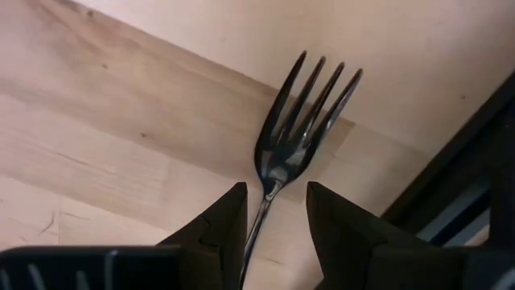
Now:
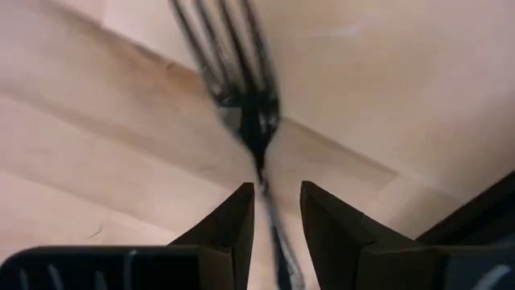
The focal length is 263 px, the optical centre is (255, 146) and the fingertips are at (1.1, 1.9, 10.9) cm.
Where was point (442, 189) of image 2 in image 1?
[407, 139]
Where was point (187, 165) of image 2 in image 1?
[128, 132]
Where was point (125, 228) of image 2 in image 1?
[77, 215]
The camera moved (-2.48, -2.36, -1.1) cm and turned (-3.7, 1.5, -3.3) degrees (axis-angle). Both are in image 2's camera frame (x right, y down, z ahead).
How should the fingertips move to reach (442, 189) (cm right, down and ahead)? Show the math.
In image 1: (407, 139)
Lens distortion: small
Corrected for the turn = (407, 139) rotated by (3.7, -1.5, 3.3) degrees = (399, 131)
Disparity in y = 131 - 189 = -58 px
Pixels from centre = 131 - 146 = -15 px
Depth = (focal length * move down - pixels from centre * move ahead) / disparity = (263 * (-2.36) - (-15) * (-1.1)) / (-58) = (-620.68 - 16.5) / (-58) = -637.18 / (-58) = 11.0 cm
Right of the camera ~ 8.0 cm
Down from the camera ~ 1.8 cm
From the fingertips = (right, down, depth) - fingertips = (8.0, 1.8, 11.0) - (1.1, 1.9, 10.9) = (6.9, -0.1, 0.1) cm
Would closing now pinch that exact spot? no
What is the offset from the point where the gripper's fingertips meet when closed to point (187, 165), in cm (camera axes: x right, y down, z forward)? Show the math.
In image 1: (128, 132)
Lens distortion: small
Corrected for the turn = (128, 132) rotated by (3.7, -1.5, 3.3) degrees = (120, 107)
Disparity in x = 120 - 187 = -67 px
Pixels from centre = 120 - 255 = -135 px
Depth = (focal length * move right - pixels from centre * move ahead) / disparity = (263 * (-2.48) - (-135) * (-1.1)) / (-67) = (-652.24 - 148.5) / (-67) = -800.74 / (-67) = 12.0 cm
Right of the camera = (x - centre x) * depth / focal length = (187 - 255) * 12.0 / 263 = -3.1 cm
Down from the camera = (y - centre y) * depth / focal length = (165 - 146) * 12.0 / 263 = 0.9 cm
From the fingertips = (right, down, depth) - fingertips = (-3.1, 0.9, 12.0) - (1.1, 1.9, 10.9) = (-4.2, -1.0, 1.1) cm
Would closing now pinch that exact spot? maybe
